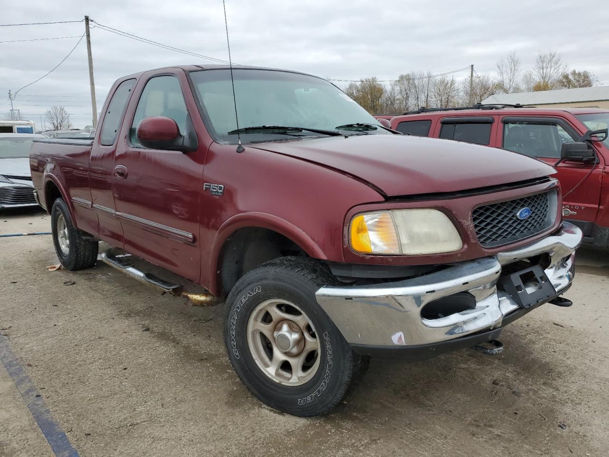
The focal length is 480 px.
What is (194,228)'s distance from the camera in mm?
2846

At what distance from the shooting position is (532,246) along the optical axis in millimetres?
2377

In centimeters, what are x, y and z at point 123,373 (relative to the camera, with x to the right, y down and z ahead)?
(-112, 90, 295)

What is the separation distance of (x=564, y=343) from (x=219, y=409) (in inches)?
96.3

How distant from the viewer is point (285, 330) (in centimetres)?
243

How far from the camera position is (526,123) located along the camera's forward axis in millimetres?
5789

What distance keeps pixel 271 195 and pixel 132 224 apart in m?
1.60

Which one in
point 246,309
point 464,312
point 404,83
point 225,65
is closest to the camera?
point 464,312

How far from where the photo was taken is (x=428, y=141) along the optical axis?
2.94 m

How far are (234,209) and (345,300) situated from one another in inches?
32.9

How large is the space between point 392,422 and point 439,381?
56 centimetres

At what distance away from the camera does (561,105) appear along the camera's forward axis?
145 feet

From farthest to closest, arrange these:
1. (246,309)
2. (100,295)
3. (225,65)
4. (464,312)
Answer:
(100,295) > (225,65) > (246,309) > (464,312)

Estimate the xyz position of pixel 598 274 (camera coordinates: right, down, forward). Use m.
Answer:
(3.14, 0.49, 5.08)

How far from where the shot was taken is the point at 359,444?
2.27 metres

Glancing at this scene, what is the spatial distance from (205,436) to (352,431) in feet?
2.38

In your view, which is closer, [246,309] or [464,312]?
[464,312]

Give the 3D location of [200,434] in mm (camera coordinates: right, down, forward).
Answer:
(-513, 1017, 2352)

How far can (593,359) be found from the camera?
10.3ft

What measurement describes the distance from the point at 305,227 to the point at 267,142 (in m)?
0.80

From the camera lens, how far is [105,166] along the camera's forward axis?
12.5 ft

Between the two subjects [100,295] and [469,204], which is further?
[100,295]

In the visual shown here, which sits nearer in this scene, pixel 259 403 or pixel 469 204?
pixel 469 204
